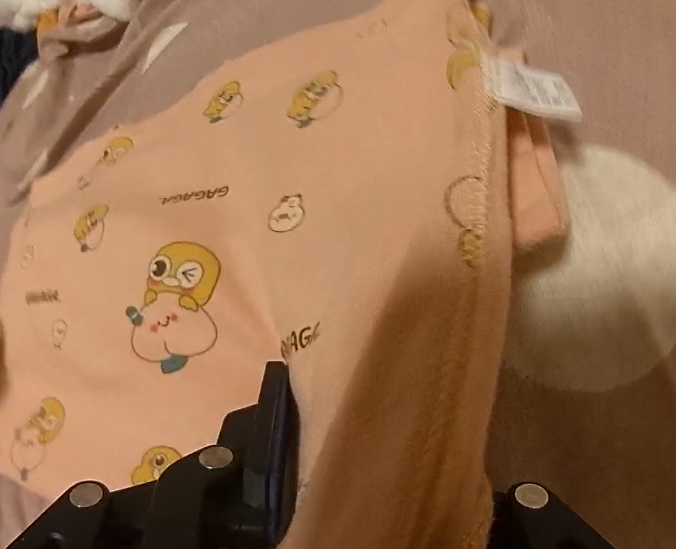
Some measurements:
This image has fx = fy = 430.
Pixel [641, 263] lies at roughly 8.4cm from the camera.
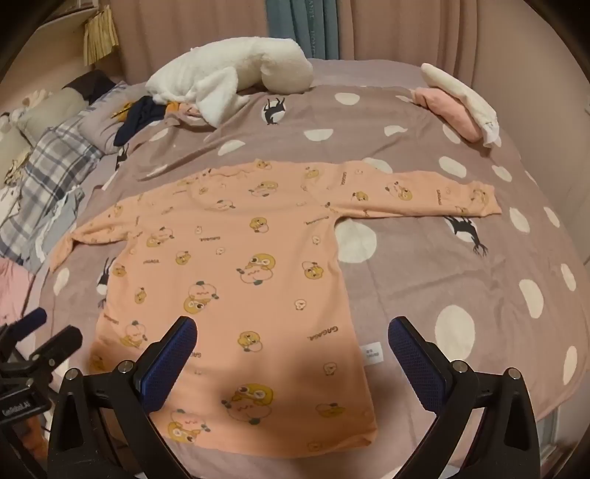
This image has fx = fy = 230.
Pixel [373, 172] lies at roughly 35.9cm from the camera.
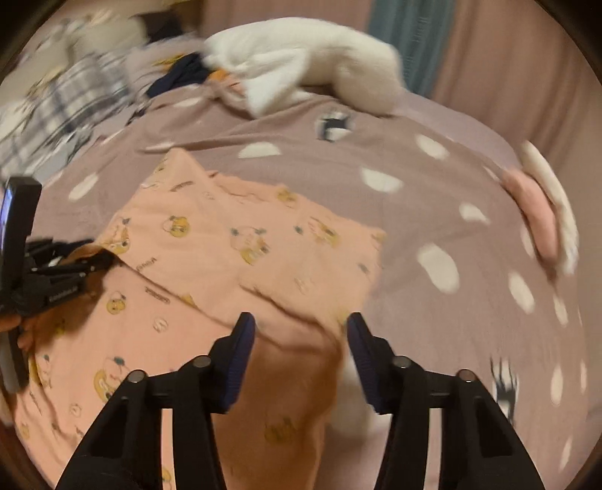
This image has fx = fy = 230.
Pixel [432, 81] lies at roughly 71.4cm from the camera.
